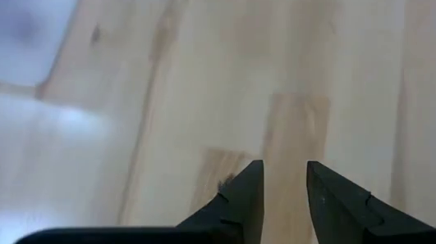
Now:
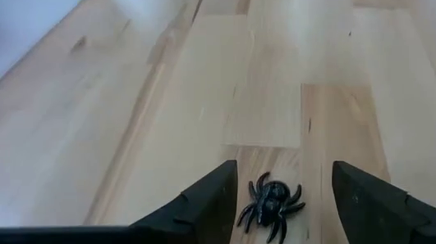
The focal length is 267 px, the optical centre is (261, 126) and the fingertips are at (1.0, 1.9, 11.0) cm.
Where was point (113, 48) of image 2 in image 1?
[122, 39]
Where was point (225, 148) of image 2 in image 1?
[206, 150]
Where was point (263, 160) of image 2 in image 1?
[231, 163]
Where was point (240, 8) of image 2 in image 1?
out of view
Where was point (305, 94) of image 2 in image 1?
[272, 103]
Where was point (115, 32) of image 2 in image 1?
[121, 19]
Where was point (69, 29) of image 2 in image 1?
[85, 14]
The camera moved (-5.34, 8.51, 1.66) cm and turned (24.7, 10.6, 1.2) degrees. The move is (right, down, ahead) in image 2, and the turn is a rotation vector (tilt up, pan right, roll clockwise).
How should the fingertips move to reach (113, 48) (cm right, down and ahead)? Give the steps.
In image 1: (122, 39)
Lens distortion: small
Corrected for the turn = (122, 39) rotated by (-24.7, -10.6, -1.2) degrees = (59, 158)
Shift in y = 158 - 48 = 110 px
Pixels from centre = 158 - 126 = 32 px
Depth = (focal length * move down - pixels from centre * move ahead) / shift = (267 * 8.51 - 32 * 1.66) / 110 = (2272.17 - 53.12) / 110 = 2219.05 / 110 = 20.2 cm
Right of the camera = (x - centre x) * depth / focal length = (113 - 261) * 20.2 / 267 = -11.2 cm
Down from the camera = (y - centre y) * depth / focal length = (48 - 126) * 20.2 / 267 = -5.9 cm
From the fingertips = (right, down, depth) - fingertips = (-11.2, -5.9, 20.2) - (1.0, 1.9, 11.0) = (-12.2, -7.8, 9.2) cm
Between the fingers? no
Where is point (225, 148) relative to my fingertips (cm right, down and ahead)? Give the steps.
In image 1: (206, 150)
Lens distortion: small
Corrected for the turn = (206, 150) rotated by (-24.7, -10.6, -1.2) degrees = (140, 288)
Shift in y = 288 - 148 = 140 px
Pixels from centre = 288 - 126 = 162 px
Depth = (focal length * move down - pixels from centre * move ahead) / shift = (267 * 8.51 - 162 * 1.66) / 140 = (2272.17 - 268.92) / 140 = 2003.25 / 140 = 14.3 cm
Right of the camera = (x - centre x) * depth / focal length = (225 - 261) * 14.3 / 267 = -1.9 cm
Down from the camera = (y - centre y) * depth / focal length = (148 - 126) * 14.3 / 267 = 1.2 cm
From the fingertips = (right, down, depth) - fingertips = (-1.9, 1.2, 14.3) - (1.0, 1.9, 11.0) = (-2.9, -0.7, 3.3) cm
Between the fingers? no
